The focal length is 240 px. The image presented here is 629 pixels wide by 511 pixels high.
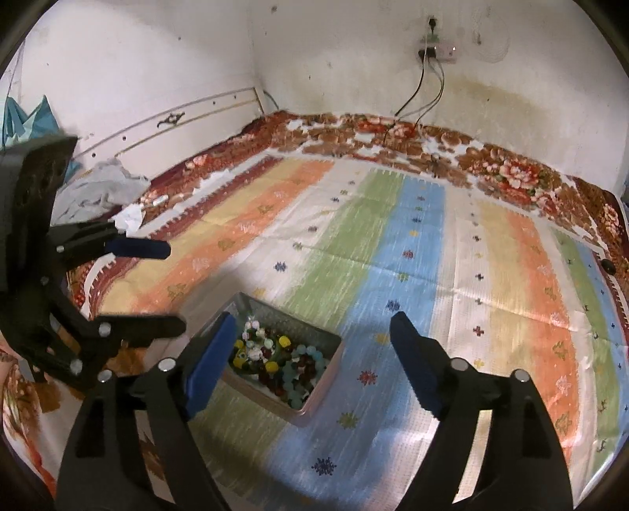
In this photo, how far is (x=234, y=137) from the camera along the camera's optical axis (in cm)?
101.7

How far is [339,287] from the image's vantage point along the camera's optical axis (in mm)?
362

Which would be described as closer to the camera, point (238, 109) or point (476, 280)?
point (476, 280)

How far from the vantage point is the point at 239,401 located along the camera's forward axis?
0.230 meters

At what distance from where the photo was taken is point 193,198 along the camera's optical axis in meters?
0.604

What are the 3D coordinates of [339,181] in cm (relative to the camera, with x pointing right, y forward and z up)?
(6.6, 62.5, 19.5)

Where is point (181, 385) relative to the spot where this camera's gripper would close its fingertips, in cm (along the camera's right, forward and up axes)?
(-4.6, -6.6, -0.8)

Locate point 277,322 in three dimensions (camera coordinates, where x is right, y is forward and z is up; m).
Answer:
(-0.043, 0.271, -0.079)

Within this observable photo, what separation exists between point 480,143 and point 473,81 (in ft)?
0.948

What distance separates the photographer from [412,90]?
82.1 cm

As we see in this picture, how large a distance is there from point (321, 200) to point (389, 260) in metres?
0.231

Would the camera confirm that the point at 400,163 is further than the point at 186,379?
Yes

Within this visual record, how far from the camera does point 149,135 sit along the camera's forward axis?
2.398ft

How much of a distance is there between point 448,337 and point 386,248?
0.195 metres

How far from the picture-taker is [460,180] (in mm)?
648

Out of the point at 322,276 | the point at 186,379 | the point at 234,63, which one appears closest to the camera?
the point at 186,379

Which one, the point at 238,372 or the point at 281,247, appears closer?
the point at 238,372

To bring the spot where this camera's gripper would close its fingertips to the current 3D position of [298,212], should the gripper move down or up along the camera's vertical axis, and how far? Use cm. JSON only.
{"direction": "up", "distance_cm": 12.8}

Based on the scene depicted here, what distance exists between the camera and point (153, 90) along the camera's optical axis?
0.667m

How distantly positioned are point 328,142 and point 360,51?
0.528 m

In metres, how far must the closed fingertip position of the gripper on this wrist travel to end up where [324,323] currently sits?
0.197

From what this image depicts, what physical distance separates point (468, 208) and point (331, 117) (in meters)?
0.817

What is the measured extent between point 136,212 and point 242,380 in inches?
22.60

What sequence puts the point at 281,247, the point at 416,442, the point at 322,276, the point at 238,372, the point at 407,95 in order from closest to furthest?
the point at 416,442 < the point at 238,372 < the point at 322,276 < the point at 281,247 < the point at 407,95

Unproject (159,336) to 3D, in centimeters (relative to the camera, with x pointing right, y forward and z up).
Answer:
(-8.4, 10.6, -4.5)

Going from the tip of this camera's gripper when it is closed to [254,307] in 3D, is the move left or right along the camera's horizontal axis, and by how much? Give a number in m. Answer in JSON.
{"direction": "left", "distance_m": 0.073}

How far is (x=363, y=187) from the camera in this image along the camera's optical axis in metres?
0.594
